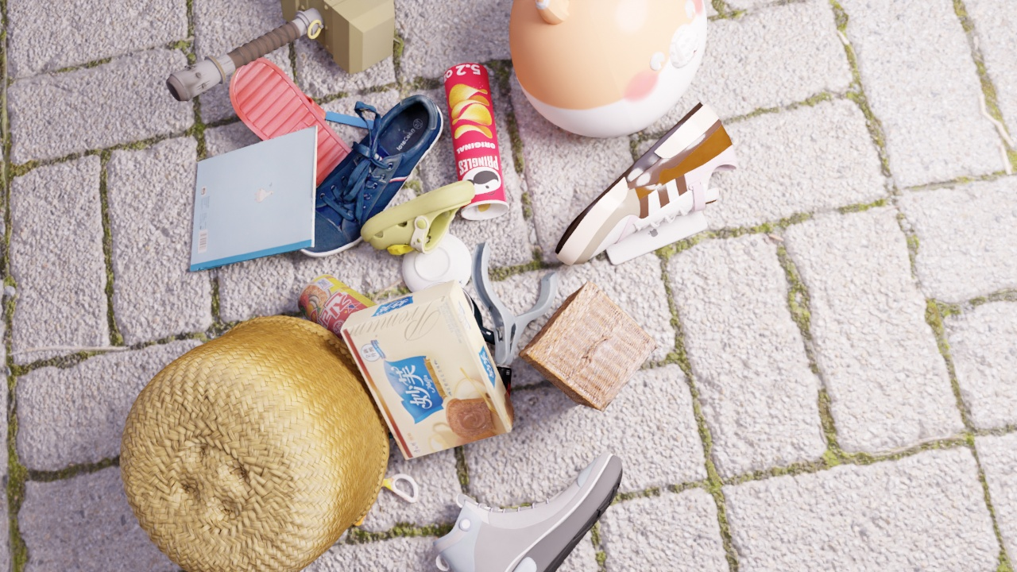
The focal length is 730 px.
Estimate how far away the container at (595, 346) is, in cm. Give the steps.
Edges: (622, 309), (555, 386)
Actual size parallel to the image plane ~ 12.9 cm
Size in the image = sqrt((622 - 555)**2 + (386 - 309)**2) = 102 px
Depth = focal length * actual size / size in the image = 730 * 12.9 / 102 = 92.3 cm
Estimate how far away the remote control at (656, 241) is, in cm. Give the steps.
Edges: (607, 256), (705, 217)
Actual size parallel to the image plane ~ 15.0 cm
Size in the image = sqrt((705 - 607)**2 + (256 - 217)**2) = 105 px
Depth = focal length * actual size / size in the image = 730 * 15.0 / 105 = 104.3 cm
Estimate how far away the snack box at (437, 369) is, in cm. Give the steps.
Edges: (398, 297), (462, 445)
Actual size parallel to the image plane ~ 20.6 cm
Size in the image = sqrt((462 - 398)**2 + (445 - 297)**2) = 161 px
Depth = focal length * actual size / size in the image = 730 * 20.6 / 161 = 93.4 cm
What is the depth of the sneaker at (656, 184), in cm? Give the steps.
Edges: (565, 264), (720, 121)
Actual size parallel to the image plane ~ 29.2 cm
Size in the image = sqrt((720 - 565)**2 + (264 - 121)**2) = 211 px
Depth = focal length * actual size / size in the image = 730 * 29.2 / 211 = 101.0 cm
